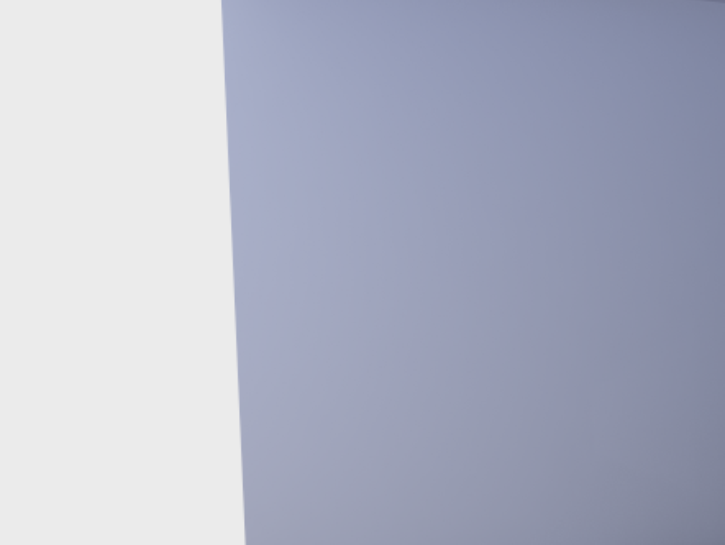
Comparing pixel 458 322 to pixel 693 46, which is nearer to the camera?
pixel 458 322

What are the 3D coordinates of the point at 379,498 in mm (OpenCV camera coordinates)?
(72, 976, 6276)

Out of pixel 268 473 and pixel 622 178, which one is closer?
pixel 268 473

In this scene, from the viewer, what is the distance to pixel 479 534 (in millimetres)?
6436

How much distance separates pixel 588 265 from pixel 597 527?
48.6 inches

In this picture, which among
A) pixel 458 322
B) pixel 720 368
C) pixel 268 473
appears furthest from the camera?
pixel 720 368

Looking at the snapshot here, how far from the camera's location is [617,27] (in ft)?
22.9

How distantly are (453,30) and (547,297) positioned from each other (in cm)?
127

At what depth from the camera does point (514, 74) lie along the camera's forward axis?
6752mm

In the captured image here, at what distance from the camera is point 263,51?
248 inches

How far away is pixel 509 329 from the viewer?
6.60 m

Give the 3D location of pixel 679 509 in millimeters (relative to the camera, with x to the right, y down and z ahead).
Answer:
(1527, 1138, 6849)

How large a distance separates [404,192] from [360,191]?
208 millimetres

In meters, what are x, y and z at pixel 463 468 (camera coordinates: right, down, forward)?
(0.45, 0.87, 6.44)

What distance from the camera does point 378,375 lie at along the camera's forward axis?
249 inches

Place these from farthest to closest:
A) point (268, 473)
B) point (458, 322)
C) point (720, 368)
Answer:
point (720, 368) > point (458, 322) > point (268, 473)

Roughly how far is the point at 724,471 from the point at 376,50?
8.60 feet

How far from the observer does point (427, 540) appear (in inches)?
250

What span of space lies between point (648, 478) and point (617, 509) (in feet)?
0.75

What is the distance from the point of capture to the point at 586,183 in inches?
269

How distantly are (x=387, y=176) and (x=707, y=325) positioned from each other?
1.80 metres

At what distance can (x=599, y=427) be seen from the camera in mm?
6726

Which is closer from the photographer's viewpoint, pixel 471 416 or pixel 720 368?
pixel 471 416
